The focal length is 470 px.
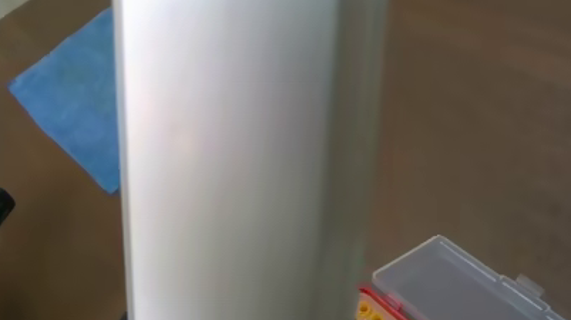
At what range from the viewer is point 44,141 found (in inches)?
19.95

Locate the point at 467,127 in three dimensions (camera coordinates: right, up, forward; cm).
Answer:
(15.1, 2.8, 41.0)

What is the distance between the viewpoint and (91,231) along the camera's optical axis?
0.42 m

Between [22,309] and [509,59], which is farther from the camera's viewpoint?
[509,59]

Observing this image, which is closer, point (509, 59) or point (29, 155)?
point (509, 59)

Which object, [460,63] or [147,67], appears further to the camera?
[460,63]

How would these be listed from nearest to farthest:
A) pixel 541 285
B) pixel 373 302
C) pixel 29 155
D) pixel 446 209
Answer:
1. pixel 373 302
2. pixel 541 285
3. pixel 446 209
4. pixel 29 155

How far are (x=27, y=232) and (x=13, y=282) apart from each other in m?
0.05

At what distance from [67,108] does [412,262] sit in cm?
41.8

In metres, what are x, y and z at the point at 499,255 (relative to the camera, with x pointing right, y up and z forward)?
(0.144, -0.065, 0.341)

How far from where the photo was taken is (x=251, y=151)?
0.06 metres

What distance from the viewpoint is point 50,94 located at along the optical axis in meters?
0.56

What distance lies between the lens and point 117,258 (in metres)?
0.40

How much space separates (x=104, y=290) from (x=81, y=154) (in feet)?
0.55

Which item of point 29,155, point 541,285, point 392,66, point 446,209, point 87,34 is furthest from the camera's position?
point 87,34

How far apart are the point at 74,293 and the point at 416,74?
0.37 m

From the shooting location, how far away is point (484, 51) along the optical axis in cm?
45.6

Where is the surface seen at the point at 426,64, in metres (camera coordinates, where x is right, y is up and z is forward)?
(0.133, 0.092, 0.461)

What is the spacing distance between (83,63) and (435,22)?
0.43 metres

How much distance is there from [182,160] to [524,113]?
411 mm

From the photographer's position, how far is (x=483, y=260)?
1.115 feet

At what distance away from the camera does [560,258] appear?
13.10 inches

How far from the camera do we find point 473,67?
17.64 inches
